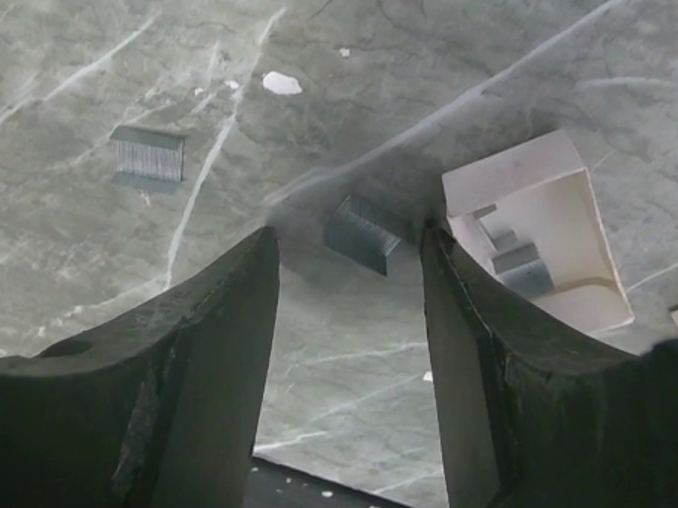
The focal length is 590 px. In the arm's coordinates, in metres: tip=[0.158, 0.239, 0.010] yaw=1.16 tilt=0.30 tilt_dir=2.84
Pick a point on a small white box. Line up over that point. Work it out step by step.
Small white box: at (501, 185)
Where the gripper would land: (349, 240)
Error right in the image ≈ 0.033 m
Error up in the image ≈ 0.023 m
Image right, in the arm's axes = (cos(yaw), sin(yaw)) = (cos(1.16), sin(1.16)) = (0.399, 0.917)
Image up, in the arm's axes = (-sin(yaw), cos(yaw)) = (-0.917, 0.399)
Move = error right · image right + error up · image up = 0.033 · (0.399, 0.917) + 0.023 · (-0.917, 0.399) = (-0.008, 0.039) m
Target = tip + move = (0.158, 0.239) + (-0.008, 0.039) = (0.150, 0.278) m
Distance to move = √((-0.008)² + 0.039²) = 0.040 m
Lined up before the move (within 0.02 m)? 0.040 ≥ 0.02, so no
